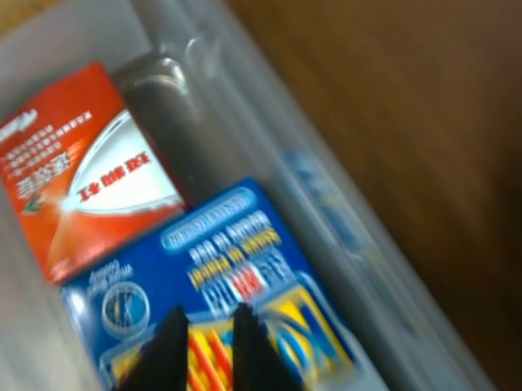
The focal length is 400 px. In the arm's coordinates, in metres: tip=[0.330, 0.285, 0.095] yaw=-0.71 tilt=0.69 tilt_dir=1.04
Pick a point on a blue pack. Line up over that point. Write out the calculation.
Blue pack: at (219, 260)
Where the gripper would land: (240, 314)
Offset right in the picture ~ -0.006 m
Offset up in the picture ~ 0.022 m
Picture right, in the arm's axes = (cos(yaw), sin(yaw)) = (cos(-0.71), sin(-0.71)) = (0.758, -0.652)
Picture up, in the arm's axes = (-sin(yaw), cos(yaw)) = (0.652, 0.758)
Move = offset right * picture right + offset up * picture up = -0.006 * (0.758, -0.652) + 0.022 * (0.652, 0.758) = (0.010, 0.021) m
Target = tip + move = (0.330, 0.285) + (0.010, 0.021) = (0.340, 0.306) m
Length of the move = sqrt(0.010**2 + 0.021**2) = 0.023 m
Lined up before moving (within 0.02 m)? 0.023 >= 0.02, so no
